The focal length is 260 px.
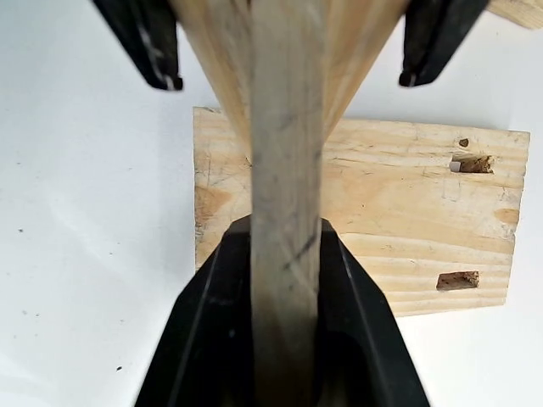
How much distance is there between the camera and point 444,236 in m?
0.148

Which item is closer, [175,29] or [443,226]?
[175,29]

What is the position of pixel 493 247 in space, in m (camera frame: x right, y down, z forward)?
(0.132, 0.021, 0.156)

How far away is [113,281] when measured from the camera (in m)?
0.164

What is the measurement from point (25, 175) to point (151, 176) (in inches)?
2.77

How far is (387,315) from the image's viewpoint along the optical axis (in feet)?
0.187

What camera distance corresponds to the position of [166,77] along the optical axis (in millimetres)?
72

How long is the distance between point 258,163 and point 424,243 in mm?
129

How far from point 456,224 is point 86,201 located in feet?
0.717

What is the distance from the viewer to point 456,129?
143 mm

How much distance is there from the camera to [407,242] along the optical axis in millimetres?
143

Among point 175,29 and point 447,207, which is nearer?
point 175,29

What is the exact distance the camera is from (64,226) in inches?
6.15

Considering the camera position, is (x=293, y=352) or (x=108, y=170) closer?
(x=293, y=352)

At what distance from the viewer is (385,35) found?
7.4 cm

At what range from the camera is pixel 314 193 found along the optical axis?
5.6 cm

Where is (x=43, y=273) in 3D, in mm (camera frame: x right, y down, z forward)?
(-143, 38, 158)

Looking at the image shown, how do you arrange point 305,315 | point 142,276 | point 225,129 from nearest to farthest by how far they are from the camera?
point 305,315
point 225,129
point 142,276

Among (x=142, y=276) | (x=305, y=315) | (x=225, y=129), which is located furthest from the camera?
(x=142, y=276)

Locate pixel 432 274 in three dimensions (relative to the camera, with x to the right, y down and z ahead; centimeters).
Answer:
(9.1, 3.6, 15.0)

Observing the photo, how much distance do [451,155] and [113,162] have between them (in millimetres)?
195

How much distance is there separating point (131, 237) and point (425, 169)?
0.178 meters
